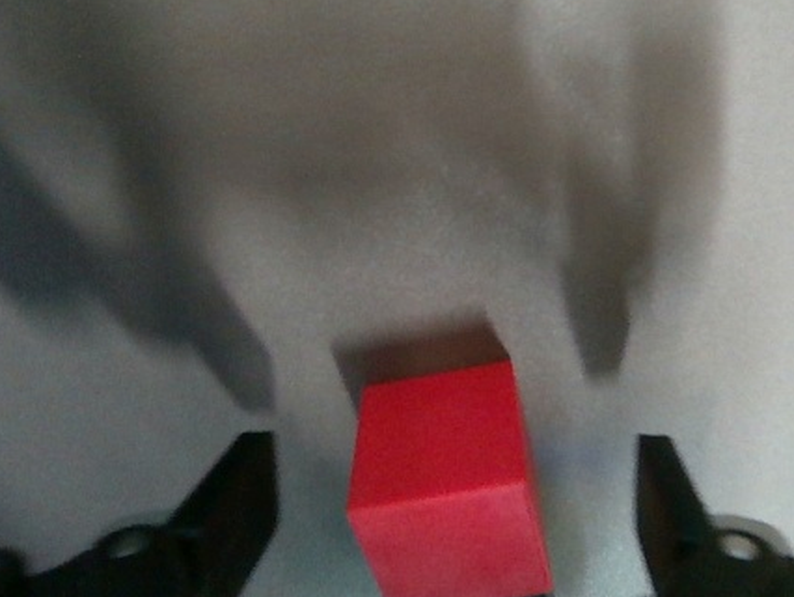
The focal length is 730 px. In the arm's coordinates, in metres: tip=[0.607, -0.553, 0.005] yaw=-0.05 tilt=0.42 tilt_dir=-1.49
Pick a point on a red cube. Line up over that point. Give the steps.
Red cube: at (444, 517)
Spot straight below the gripper: (456, 490)
Error right in the picture ≈ -0.002 m
Error up in the picture ≈ 0.022 m, ignoring height (the point only appears below the landing spot because of the viewpoint)
Picture right, in the arm's axes = (cos(yaw), sin(yaw)) = (cos(-0.05), sin(-0.05)) = (0.999, -0.050)
Picture up, in the arm's axes = (-sin(yaw), cos(yaw)) = (0.050, 0.999)
Move = error right × picture right + error up × picture up = -0.002 × (0.999, -0.050) + 0.022 × (0.050, 0.999) = (-0.001, 0.022) m
Target = tip + move = (0.607, -0.553) + (-0.001, 0.022) = (0.606, -0.531) m
Distance to move = √((-0.001)² + 0.022²) = 0.022 m
Lined up already (within 0.02 m)? 0.022 ≥ 0.02, so no
